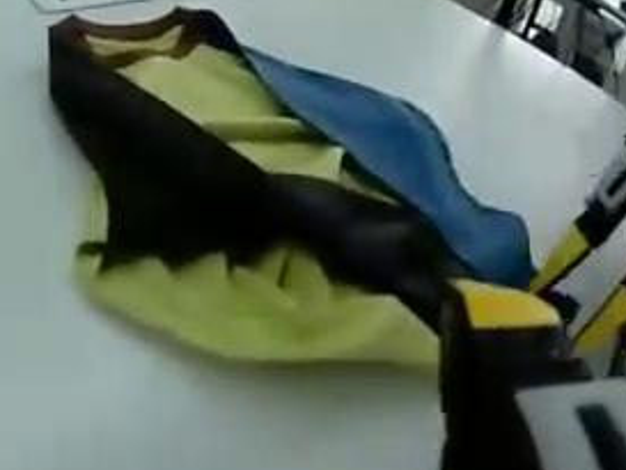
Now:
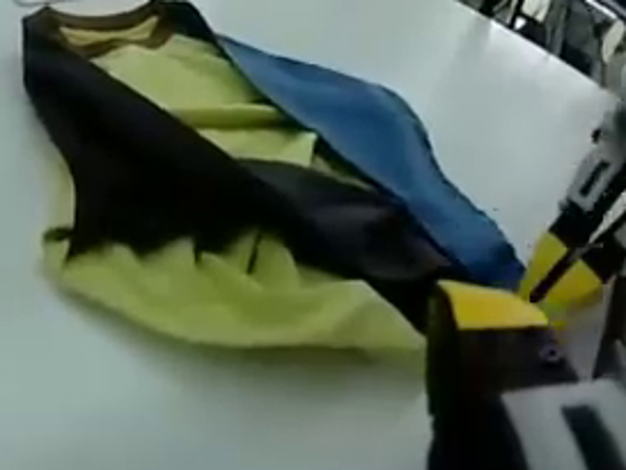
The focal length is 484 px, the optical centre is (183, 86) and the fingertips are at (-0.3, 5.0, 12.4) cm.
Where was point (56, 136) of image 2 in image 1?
[86, 148]
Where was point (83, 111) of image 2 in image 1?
[113, 123]
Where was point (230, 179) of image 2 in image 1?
[261, 193]
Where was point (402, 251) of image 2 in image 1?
[428, 265]
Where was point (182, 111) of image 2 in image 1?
[212, 124]
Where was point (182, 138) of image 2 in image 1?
[213, 151]
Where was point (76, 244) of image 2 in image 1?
[109, 257]
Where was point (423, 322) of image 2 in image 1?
[437, 323]
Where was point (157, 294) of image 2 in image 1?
[191, 309]
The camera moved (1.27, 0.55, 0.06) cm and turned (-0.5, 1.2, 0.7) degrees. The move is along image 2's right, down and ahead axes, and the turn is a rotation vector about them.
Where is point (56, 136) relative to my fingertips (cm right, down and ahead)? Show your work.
Match in image 1: (86, 148)
Lens distortion: too large to triangulate
Estimated depth ≈ 29.3 cm
Right of the camera ≈ -7.9 cm
Down from the camera ≈ 3.1 cm
From the fingertips = (right, down, depth) - fingertips = (-7.9, 3.1, 29.3) - (-0.3, 5.0, 12.4) = (-7.6, -1.9, 16.9) cm
Between the fingers? no
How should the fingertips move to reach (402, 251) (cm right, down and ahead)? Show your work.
Match in image 1: (428, 265)
Lens distortion: too large to triangulate
Estimated depth ≈ 22.1 cm
Right of the camera ≈ 11.3 cm
Down from the camera ≈ 8.5 cm
From the fingertips = (right, down, depth) - fingertips = (11.3, 8.5, 22.1) - (-0.3, 5.0, 12.4) = (11.6, 3.5, 9.7) cm
Between the fingers? no
